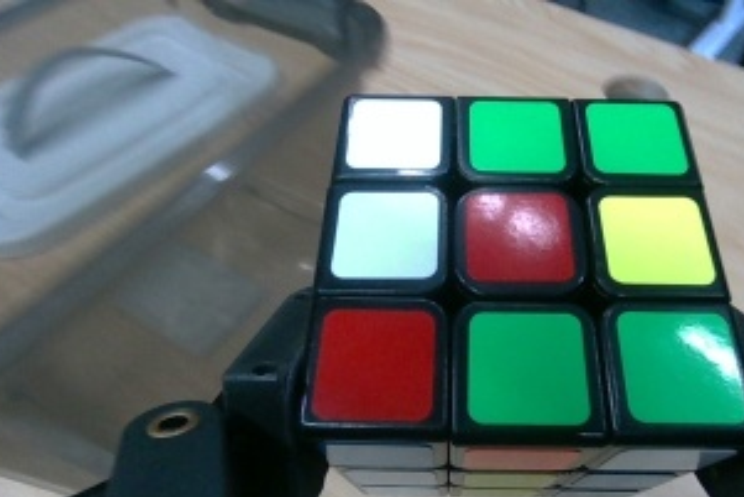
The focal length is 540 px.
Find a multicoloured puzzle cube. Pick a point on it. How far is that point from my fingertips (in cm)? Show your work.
Where the fingertips would meet: at (489, 327), depth ≈ 11.2 cm
Multicoloured puzzle cube: at (525, 377), depth ≈ 7.0 cm
Forward = object depth − fingertip depth = 7.0 − 11.2 = -4.2 cm
Right of the fingertips ≈ 0.1 cm
Down from the fingertips ≈ 0.4 cm
Total distance = √(forward² + right² + down²) = √((-4.2)² + 0.1² + 0.4²) = 4.2 cm
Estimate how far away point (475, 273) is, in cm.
7.8
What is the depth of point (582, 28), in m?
0.470
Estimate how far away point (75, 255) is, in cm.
31.7
